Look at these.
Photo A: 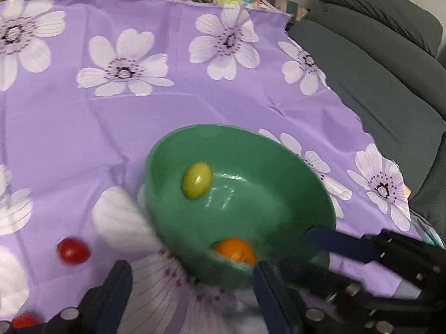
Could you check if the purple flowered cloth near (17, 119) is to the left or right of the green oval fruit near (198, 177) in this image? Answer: left
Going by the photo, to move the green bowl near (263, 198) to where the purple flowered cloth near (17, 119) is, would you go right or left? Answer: left
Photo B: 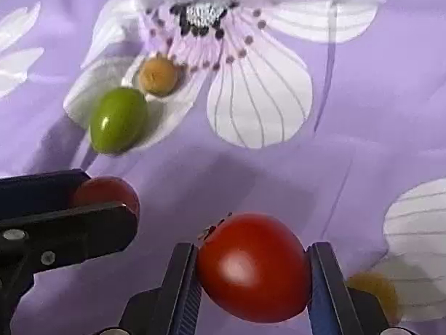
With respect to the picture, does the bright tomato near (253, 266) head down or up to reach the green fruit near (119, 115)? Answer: up
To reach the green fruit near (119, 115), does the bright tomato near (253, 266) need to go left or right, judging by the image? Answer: left
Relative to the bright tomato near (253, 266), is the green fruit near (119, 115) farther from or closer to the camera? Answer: farther
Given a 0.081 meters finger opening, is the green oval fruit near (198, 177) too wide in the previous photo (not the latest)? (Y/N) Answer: N
